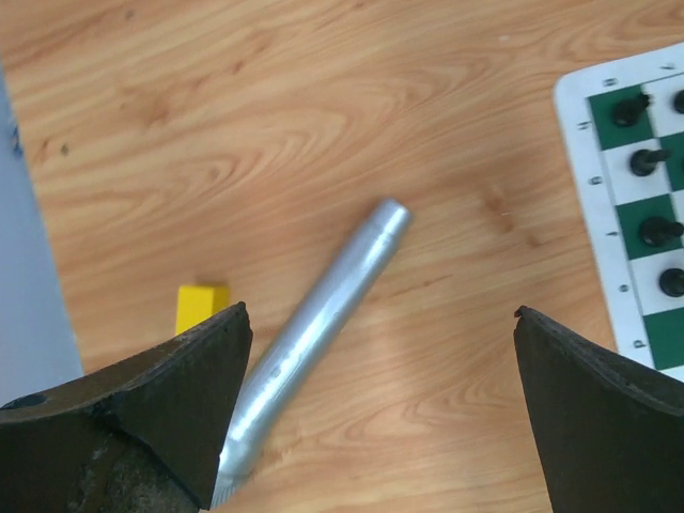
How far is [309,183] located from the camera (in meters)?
0.328

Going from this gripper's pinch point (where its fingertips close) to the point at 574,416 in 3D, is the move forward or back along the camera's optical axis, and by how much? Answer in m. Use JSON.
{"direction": "back", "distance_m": 0.051}

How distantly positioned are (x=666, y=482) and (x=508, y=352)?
243 millimetres

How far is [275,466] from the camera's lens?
33.0cm

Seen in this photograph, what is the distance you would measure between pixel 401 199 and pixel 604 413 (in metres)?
0.241

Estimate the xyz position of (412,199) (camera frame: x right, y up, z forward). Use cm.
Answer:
(4.8, 3.9, 31.4)

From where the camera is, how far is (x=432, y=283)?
0.310 meters

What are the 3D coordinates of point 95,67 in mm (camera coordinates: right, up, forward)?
(-182, 140, 360)

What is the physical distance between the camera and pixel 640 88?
0.284 metres

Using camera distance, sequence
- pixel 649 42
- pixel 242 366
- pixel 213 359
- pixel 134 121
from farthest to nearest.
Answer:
pixel 134 121 → pixel 649 42 → pixel 242 366 → pixel 213 359

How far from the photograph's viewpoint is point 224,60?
34.1cm

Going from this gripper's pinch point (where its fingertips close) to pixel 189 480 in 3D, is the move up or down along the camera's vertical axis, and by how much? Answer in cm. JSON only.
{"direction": "down", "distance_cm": 3.1}

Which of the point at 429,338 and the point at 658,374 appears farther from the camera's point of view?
the point at 429,338

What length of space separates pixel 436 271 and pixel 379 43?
163 millimetres

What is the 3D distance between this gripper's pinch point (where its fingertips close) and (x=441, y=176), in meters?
0.185

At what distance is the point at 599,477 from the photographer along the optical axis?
0.285 feet

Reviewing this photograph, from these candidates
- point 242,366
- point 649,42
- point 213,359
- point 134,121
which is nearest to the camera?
point 213,359

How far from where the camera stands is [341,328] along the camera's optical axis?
0.304 meters

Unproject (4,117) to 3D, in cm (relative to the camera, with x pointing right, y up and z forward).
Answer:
(-28.6, 11.9, 42.1)

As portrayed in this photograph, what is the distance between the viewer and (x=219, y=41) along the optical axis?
342 mm

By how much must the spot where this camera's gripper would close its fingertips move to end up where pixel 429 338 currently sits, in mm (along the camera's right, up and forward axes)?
(46, -37, 162)

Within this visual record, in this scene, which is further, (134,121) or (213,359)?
(134,121)

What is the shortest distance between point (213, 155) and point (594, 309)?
0.933 ft

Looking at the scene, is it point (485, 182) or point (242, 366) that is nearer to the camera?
point (242, 366)

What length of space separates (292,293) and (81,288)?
0.161 metres

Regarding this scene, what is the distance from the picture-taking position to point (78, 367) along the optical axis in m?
0.401

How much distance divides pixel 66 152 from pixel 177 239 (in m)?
0.110
